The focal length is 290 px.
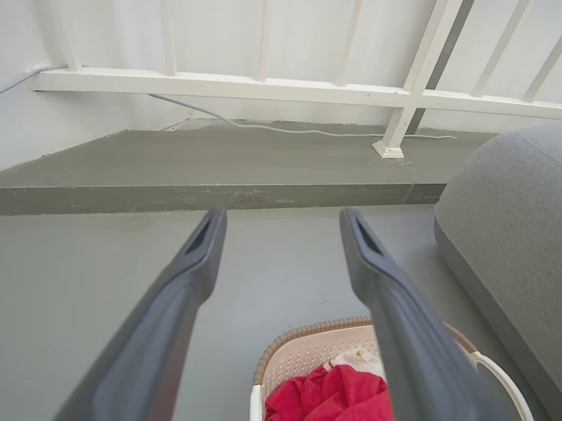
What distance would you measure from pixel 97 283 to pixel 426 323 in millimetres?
563

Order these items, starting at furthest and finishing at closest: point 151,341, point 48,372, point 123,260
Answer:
point 123,260 → point 48,372 → point 151,341

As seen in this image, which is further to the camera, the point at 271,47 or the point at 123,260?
the point at 271,47

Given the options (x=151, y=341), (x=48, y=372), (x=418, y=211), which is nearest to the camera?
(x=151, y=341)

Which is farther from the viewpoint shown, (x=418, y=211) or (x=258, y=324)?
(x=418, y=211)

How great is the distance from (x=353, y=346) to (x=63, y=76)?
0.706 m

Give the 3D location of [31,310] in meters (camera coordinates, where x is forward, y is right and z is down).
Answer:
(0.439, -0.402, 0.163)

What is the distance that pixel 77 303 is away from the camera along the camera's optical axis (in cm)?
46.0

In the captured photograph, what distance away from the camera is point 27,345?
40.2cm

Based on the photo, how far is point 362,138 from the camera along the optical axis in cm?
87.8

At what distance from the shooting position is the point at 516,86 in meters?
0.868

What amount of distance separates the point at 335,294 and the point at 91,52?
2.350 feet

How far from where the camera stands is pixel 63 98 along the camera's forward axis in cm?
58.3

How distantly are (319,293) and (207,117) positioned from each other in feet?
1.925

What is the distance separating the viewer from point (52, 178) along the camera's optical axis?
563 mm

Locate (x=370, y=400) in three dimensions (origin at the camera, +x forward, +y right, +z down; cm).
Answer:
(35.9, 11.0, 23.6)

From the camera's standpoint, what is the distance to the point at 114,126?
71.4 cm

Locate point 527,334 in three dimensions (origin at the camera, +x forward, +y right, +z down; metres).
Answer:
(0.414, 0.357, 0.180)

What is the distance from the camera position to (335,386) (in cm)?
38.3

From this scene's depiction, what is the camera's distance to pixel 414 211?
76.2cm

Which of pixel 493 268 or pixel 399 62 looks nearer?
pixel 493 268

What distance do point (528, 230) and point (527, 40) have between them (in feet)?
2.361

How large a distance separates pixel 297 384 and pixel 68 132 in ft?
2.305
